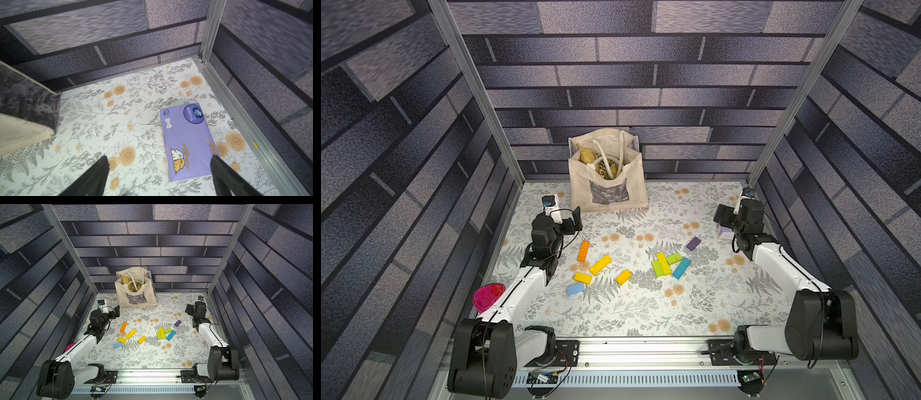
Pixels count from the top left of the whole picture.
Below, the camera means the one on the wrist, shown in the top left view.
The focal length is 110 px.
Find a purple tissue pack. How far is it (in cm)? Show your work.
Pixel: (187, 141)
Endpoints: (164, 145), (212, 137)
Apparent size = sqrt((212 - 164)**2 + (145 - 137)**2) = 49 px
Actual size ~ 9.4 cm
Distance = focal length * actual size / apparent size = 110 * 9.4 / 49 = 21.1 cm
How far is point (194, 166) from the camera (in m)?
0.190
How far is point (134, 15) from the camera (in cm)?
33.5
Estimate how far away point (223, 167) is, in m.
0.077
